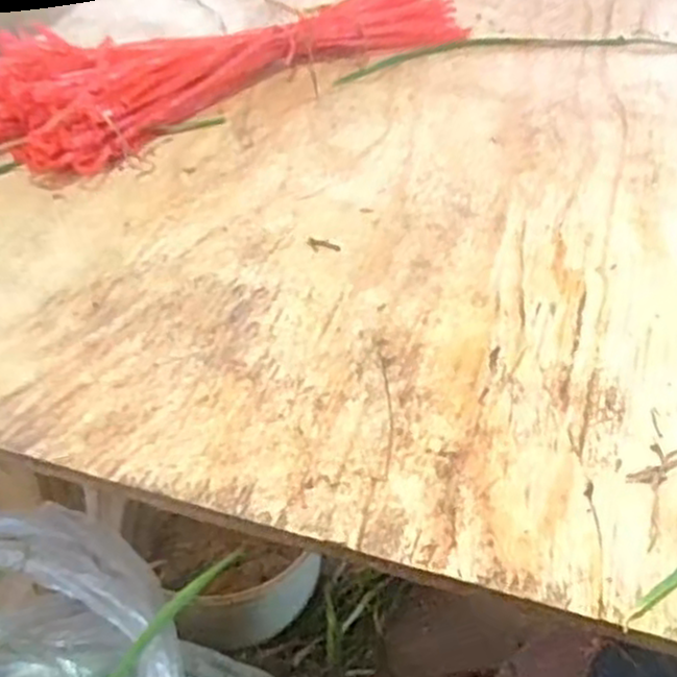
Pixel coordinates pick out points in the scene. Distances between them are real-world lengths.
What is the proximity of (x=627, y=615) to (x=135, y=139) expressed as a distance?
1.235 feet

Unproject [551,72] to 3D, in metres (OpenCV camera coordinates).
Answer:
(0.154, -0.192, 0.575)

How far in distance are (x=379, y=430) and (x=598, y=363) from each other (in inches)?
4.65

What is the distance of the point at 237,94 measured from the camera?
20.84 inches

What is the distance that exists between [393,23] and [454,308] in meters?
0.28

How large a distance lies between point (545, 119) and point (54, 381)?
14.01 inches

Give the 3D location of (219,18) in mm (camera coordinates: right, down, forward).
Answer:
(-87, -236, 601)

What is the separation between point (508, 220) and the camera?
458mm

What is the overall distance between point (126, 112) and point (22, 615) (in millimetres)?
287

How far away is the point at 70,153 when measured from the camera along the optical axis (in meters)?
0.45

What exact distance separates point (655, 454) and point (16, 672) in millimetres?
326

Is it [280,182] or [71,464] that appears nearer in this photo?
[71,464]

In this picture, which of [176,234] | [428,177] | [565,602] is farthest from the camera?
[428,177]

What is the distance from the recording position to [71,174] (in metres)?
0.47

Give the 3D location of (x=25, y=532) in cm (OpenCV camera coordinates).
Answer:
(-15.3, 9.5, 39.2)

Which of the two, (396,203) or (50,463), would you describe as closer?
(50,463)

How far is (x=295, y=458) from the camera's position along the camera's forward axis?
1.123 feet

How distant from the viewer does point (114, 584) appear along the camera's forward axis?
1.294 feet

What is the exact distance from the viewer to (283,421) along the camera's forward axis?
1.168 ft

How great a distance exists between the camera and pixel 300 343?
1.277 ft

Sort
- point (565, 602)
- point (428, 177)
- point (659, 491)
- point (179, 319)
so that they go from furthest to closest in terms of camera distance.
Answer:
point (428, 177), point (179, 319), point (659, 491), point (565, 602)

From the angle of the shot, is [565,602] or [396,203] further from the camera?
[396,203]

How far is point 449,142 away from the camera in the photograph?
50.8 cm
